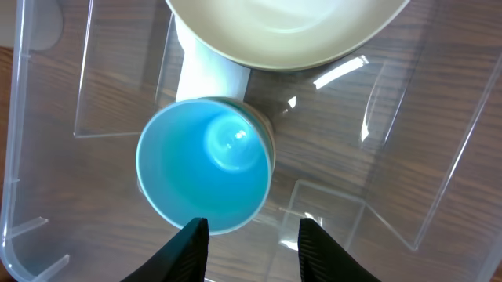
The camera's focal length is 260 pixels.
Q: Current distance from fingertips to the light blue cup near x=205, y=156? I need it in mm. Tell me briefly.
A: It's 120 mm.
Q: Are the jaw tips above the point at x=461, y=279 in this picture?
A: Yes.
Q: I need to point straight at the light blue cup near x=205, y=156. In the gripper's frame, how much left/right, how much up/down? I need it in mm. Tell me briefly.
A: Shift 36 mm left and 27 mm down.
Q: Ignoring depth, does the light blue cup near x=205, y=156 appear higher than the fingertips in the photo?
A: Yes.
